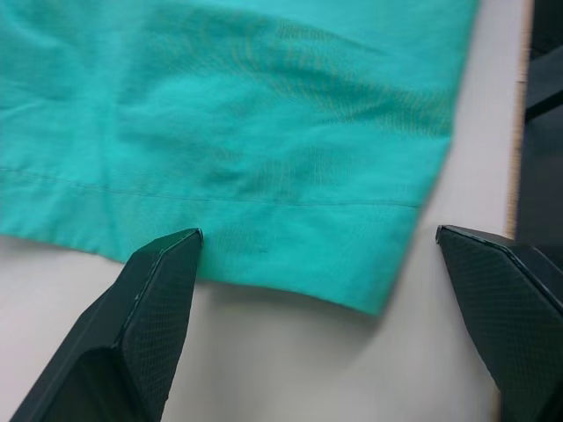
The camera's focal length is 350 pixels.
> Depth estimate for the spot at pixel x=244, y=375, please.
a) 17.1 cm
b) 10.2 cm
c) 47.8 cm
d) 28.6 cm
b) 10.2 cm
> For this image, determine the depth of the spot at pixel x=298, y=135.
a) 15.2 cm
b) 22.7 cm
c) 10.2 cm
c) 10.2 cm
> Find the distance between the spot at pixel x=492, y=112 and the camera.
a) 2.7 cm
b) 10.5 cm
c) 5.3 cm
b) 10.5 cm
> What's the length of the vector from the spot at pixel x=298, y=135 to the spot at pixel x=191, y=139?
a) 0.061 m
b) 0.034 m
b) 0.034 m
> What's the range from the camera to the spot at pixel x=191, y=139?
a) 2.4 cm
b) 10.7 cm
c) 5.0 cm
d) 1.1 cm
b) 10.7 cm
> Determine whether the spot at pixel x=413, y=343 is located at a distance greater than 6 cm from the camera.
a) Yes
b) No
a) Yes
